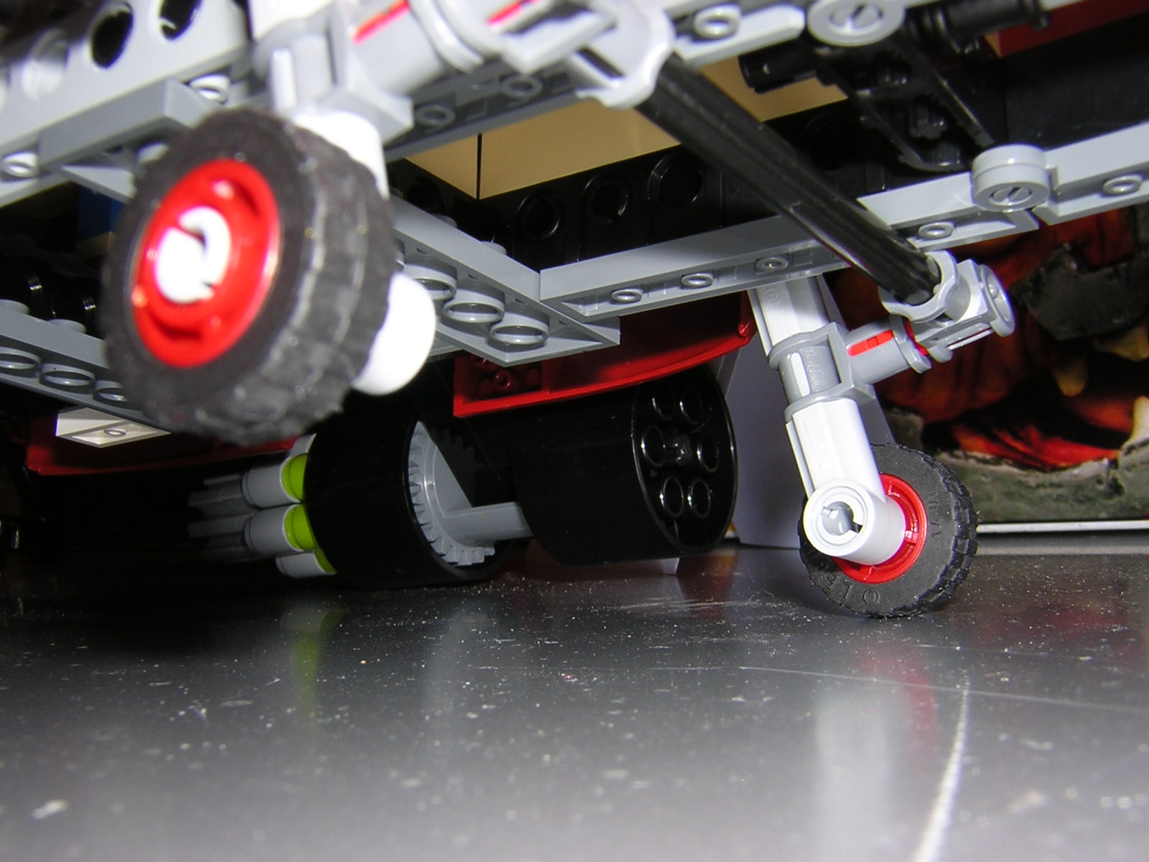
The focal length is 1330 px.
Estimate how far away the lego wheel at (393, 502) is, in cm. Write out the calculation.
Edge pixels: (350, 403), (473, 582)
Physical size ≈ 3.5 cm
Size in pixels = √((473 - 350)² + (582 - 403)²) = 217 px
Depth = focal length × physical size / size in pixels = 1330 × 3.5 / 217 = 21.5 cm
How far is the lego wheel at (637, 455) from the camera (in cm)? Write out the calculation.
Edge pixels: (517, 499), (734, 444)
Physical size ≈ 3.3 cm
Size in pixels = √((734 - 517)² + (499 - 444)²) = 224 px
Depth = focal length × physical size / size in pixels = 1330 × 3.3 / 224 = 19.6 cm
